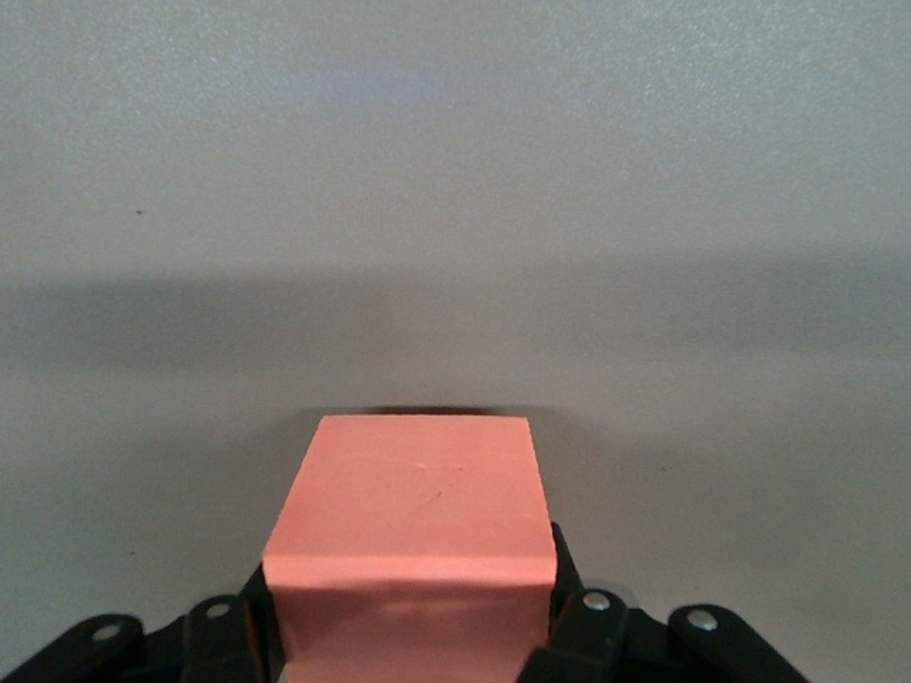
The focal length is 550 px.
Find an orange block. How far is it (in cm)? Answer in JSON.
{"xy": [409, 558], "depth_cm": 11.6}
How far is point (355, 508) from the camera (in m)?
0.13
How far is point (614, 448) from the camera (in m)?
0.19
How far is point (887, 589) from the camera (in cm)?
20.2
